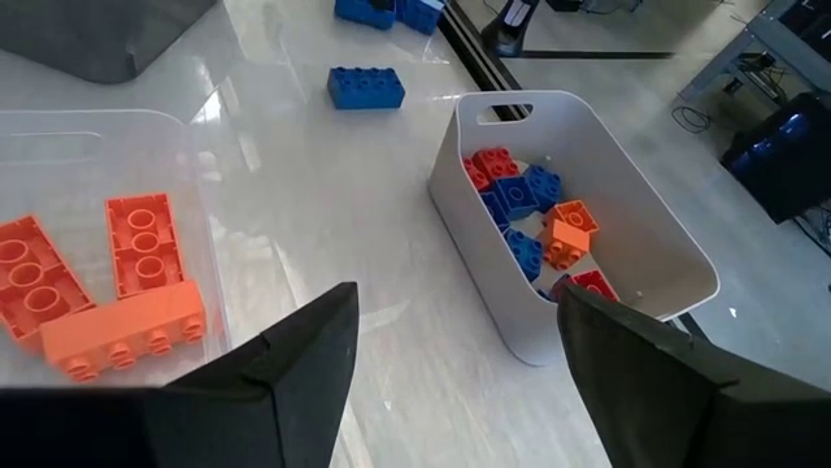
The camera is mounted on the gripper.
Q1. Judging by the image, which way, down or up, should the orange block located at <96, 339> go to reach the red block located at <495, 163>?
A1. up

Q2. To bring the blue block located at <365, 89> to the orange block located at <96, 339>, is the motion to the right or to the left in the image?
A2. left

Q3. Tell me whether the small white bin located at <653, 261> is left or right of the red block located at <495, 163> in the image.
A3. right

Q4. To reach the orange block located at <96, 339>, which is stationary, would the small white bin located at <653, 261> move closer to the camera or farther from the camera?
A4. closer

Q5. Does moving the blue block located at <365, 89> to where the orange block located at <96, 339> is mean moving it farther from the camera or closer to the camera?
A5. closer

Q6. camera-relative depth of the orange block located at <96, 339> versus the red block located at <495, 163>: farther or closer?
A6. closer

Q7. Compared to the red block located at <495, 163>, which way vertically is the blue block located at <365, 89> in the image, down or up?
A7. up

